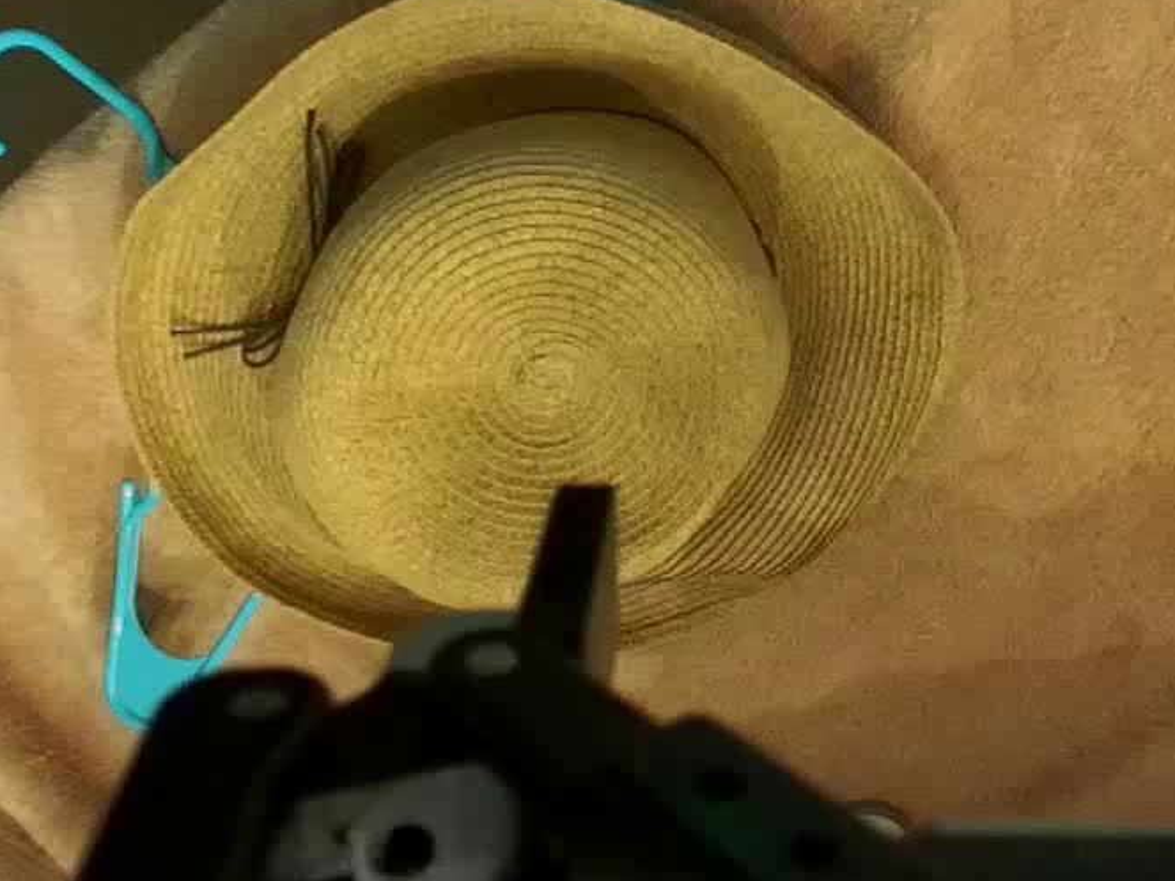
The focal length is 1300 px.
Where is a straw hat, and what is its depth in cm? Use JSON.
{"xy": [536, 259], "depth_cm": 41.3}
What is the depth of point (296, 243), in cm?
51.2
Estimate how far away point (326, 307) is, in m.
0.412
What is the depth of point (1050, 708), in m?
0.593
